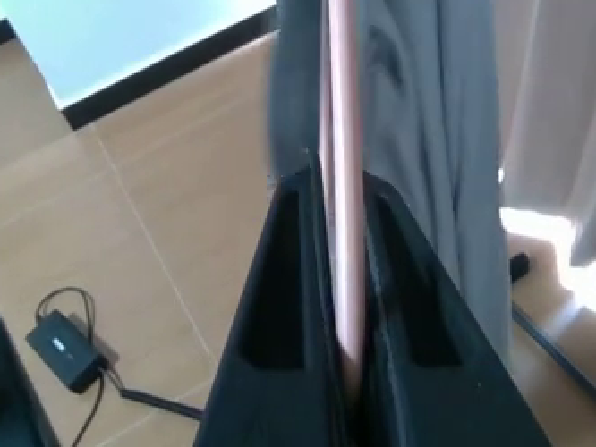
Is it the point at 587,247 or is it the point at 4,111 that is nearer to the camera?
the point at 587,247

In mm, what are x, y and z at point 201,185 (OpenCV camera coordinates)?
(-271, -108, 1629)

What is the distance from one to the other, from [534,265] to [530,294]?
0.065 m

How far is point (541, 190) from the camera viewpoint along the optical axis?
117.3 cm

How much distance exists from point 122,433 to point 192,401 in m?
0.167

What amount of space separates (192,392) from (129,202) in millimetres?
631

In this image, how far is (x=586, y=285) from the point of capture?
1154 millimetres

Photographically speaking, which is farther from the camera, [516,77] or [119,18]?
[119,18]

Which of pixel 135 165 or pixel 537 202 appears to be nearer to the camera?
pixel 537 202

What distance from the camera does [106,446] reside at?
1.250m

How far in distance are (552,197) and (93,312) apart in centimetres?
110.8

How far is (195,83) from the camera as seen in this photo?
1875 mm

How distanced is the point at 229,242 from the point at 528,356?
0.749 metres

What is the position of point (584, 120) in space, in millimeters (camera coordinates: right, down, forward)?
(487, -175, 987)

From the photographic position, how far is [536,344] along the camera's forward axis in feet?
3.667

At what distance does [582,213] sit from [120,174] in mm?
1255

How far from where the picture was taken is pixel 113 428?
4.161 feet

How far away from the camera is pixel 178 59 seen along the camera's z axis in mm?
1942

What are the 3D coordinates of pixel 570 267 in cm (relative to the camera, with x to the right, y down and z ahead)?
(55.0, 8.8, 118.0)

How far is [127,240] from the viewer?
5.197 ft

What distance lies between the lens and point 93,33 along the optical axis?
1.828 m
